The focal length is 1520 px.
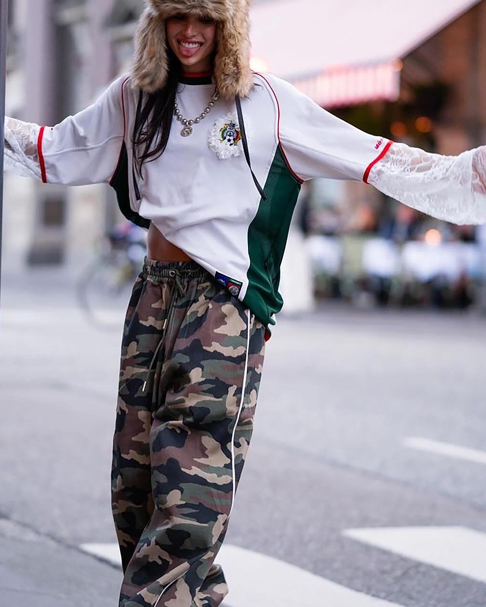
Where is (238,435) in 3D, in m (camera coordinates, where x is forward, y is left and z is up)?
(3.75, 0.01, -0.33)

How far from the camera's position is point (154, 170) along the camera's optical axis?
377cm

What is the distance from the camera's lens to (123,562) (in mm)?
3907

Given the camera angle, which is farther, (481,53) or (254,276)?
(481,53)

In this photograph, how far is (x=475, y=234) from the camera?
73.2 ft

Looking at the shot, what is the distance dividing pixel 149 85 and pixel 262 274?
1.78ft

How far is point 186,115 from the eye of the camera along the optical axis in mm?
3772

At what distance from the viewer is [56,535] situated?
6179mm

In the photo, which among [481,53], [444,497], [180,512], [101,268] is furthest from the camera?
[481,53]

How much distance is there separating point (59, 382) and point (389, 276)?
39.6 ft

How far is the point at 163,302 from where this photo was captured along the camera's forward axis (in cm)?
376

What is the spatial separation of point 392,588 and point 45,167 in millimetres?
2273

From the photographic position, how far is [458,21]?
23.3m

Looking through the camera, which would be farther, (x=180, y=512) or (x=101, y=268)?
(x=101, y=268)

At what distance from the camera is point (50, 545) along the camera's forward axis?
5979 millimetres

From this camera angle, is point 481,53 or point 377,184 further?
point 481,53

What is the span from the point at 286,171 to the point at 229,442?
0.69 meters

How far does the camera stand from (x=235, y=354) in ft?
12.1

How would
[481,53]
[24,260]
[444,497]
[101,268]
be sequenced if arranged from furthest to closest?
[24,260], [481,53], [101,268], [444,497]

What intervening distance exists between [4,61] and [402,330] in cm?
1431

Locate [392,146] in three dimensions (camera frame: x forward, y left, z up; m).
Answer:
(3.84, -0.38, 0.40)

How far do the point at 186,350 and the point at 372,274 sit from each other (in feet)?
63.7

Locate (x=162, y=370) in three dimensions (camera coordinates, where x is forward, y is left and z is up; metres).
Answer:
(3.72, 0.20, -0.16)
